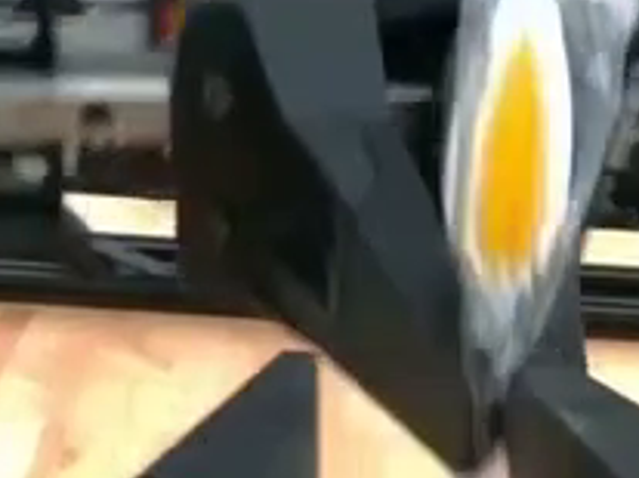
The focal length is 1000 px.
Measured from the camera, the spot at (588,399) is 3.6 in away.
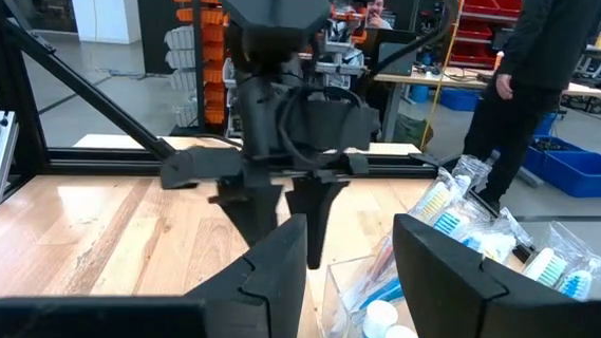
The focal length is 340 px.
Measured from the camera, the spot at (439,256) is 2.9 in away.
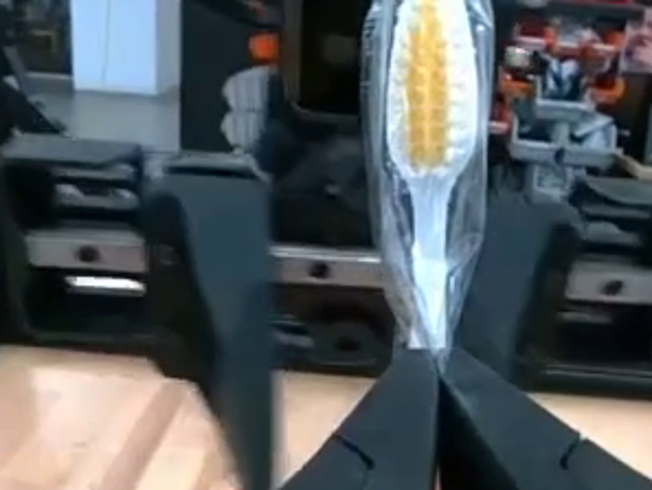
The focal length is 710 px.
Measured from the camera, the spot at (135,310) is 8.2 in away.
